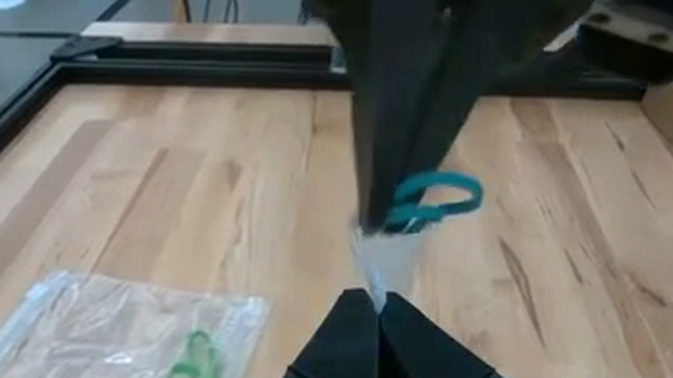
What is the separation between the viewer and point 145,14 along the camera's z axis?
313.6 centimetres

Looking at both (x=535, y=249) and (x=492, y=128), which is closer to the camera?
(x=535, y=249)

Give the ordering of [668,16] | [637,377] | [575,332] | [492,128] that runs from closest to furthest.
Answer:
[668,16] → [637,377] → [575,332] → [492,128]

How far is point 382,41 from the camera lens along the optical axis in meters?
0.163

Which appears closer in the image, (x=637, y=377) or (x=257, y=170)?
(x=637, y=377)

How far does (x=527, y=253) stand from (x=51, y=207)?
35.7 cm

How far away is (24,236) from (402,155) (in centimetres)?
37.6

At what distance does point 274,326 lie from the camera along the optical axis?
1.227 ft

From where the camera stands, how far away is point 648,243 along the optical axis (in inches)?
17.51

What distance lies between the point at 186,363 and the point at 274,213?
153mm

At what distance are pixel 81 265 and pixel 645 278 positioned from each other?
1.241 ft

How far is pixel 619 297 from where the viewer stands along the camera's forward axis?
0.399 meters

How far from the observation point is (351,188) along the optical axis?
49.9 centimetres

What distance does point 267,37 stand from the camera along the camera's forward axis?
74.0 centimetres

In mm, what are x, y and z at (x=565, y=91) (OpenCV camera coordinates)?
(228, -96, 633)

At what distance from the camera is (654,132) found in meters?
0.578

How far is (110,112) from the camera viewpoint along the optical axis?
60.6 centimetres

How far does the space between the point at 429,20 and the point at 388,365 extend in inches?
4.22

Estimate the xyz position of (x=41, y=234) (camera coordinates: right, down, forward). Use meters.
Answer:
(-0.215, 0.033, 0.446)

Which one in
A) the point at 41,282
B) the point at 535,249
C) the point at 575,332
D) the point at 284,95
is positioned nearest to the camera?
the point at 575,332

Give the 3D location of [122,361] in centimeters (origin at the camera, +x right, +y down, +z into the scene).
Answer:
(-12.3, 9.9, 35.0)

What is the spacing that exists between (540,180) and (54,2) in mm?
3327
